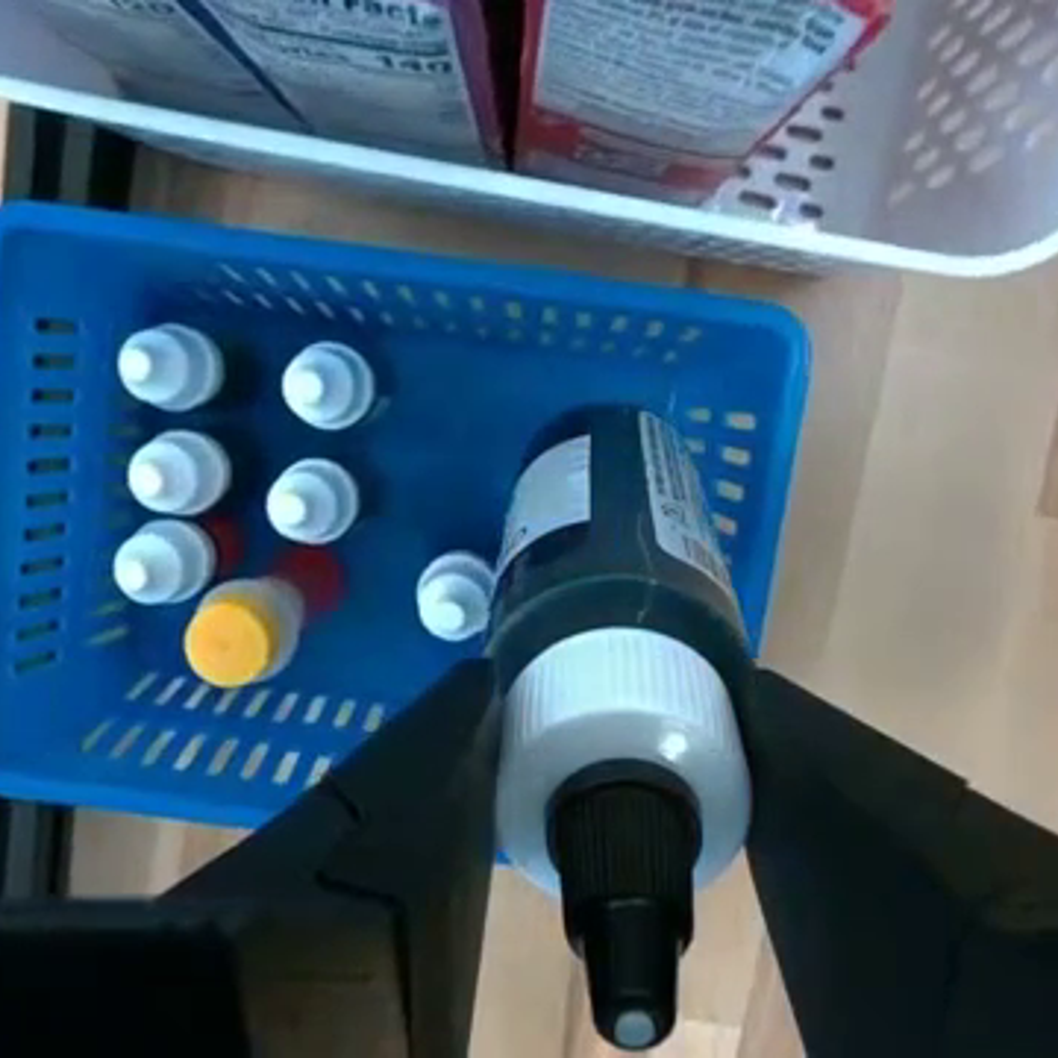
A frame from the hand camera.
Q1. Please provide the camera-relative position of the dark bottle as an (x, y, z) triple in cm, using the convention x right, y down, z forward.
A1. (0.9, 0.1, 11.9)

